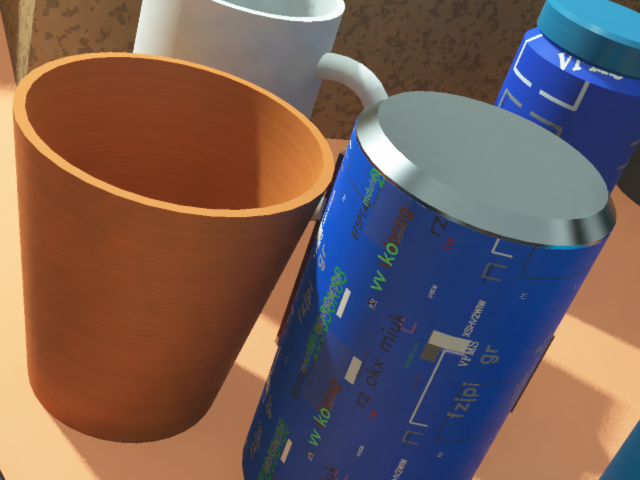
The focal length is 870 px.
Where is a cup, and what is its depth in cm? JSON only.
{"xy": [145, 266], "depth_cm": 21.3}
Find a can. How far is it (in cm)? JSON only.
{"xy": [427, 293], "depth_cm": 19.3}
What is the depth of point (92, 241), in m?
0.21
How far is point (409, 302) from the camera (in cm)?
19.6
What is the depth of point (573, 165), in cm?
21.4
